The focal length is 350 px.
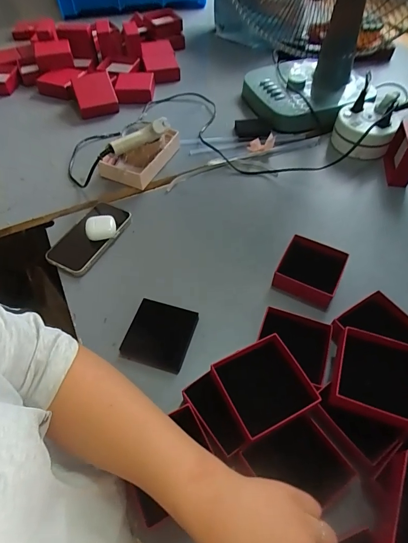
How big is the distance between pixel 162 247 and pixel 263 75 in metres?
0.533

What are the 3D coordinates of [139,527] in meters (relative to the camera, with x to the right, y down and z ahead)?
(-0.066, 0.264, 0.356)

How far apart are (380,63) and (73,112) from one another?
89.9 cm

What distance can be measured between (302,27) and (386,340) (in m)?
1.123

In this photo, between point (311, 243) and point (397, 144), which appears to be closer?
point (311, 243)

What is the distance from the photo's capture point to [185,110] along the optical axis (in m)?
0.875

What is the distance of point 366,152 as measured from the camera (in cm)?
72.9

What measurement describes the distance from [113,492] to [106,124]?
0.740m

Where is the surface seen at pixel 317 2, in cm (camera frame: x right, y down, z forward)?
(32.5, -77.1, 98.9)

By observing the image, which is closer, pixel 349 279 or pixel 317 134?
pixel 349 279

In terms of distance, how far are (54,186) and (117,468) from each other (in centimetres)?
53.9

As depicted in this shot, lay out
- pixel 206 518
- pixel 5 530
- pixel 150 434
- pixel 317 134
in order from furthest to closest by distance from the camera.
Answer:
pixel 317 134, pixel 150 434, pixel 206 518, pixel 5 530

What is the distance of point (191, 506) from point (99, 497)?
0.108m

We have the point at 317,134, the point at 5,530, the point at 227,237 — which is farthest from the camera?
the point at 317,134

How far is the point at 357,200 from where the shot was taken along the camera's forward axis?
2.132ft

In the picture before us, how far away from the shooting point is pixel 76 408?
303 mm

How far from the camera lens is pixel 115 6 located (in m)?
1.206

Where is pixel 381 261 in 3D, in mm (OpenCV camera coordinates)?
(281, -16, 549)

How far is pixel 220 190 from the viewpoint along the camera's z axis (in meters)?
0.692

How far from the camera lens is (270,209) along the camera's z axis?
2.229ft

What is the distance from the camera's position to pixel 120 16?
4.019 ft

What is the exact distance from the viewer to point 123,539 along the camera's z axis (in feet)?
1.051

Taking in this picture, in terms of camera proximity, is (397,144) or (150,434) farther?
(397,144)
